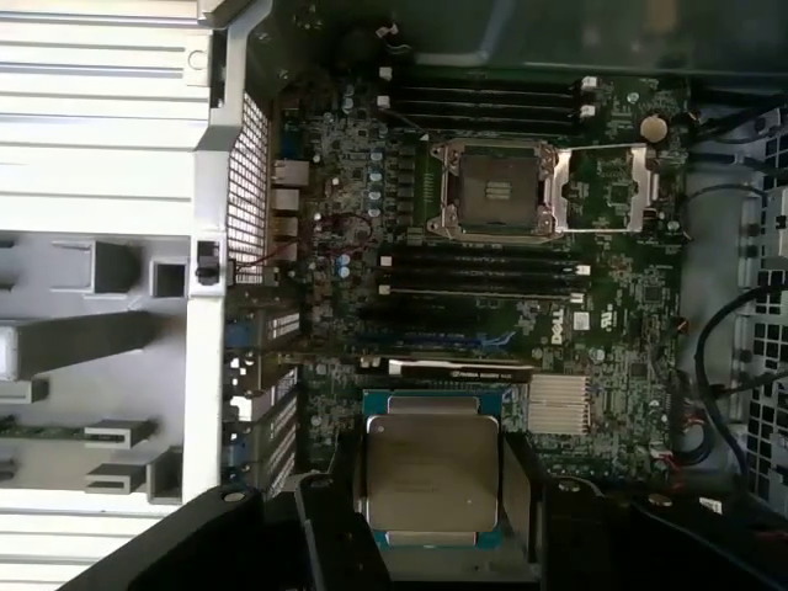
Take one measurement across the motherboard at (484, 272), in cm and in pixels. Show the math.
Real size ≈ 29.9 cm
Endpoints: (281, 265), (677, 280)
Apparent size = √((677 − 281)² + (280 − 265)²) = 396 px
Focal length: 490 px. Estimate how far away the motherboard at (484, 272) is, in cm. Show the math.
Depth = focal length × real size / apparent size = 490 × 29.9 / 396 = 37.0 cm
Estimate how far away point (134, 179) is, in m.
0.387
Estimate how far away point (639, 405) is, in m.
0.370
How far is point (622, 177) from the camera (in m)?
0.365
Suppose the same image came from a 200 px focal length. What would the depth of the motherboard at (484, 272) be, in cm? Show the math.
Depth = focal length × real size / apparent size = 200 × 29.9 / 396 = 15.1 cm
